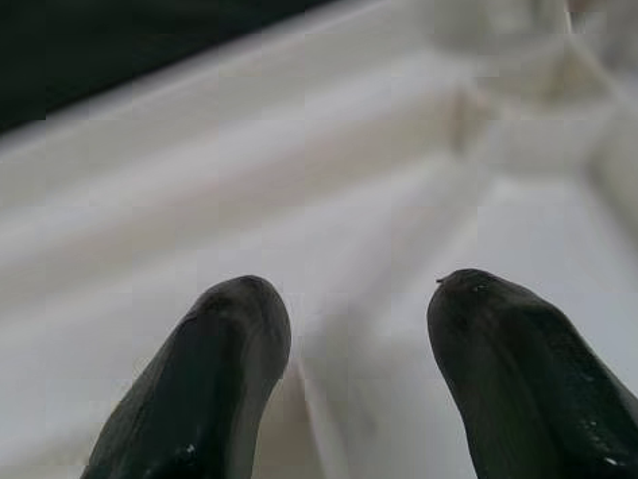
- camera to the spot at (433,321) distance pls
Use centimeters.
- 10.1 cm.
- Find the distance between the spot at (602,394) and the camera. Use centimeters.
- 6.2 cm.
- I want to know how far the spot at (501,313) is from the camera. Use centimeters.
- 7.7 cm.
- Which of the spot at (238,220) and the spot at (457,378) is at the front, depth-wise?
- The spot at (457,378).
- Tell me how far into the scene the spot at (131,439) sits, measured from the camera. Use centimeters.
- 6.0 cm.
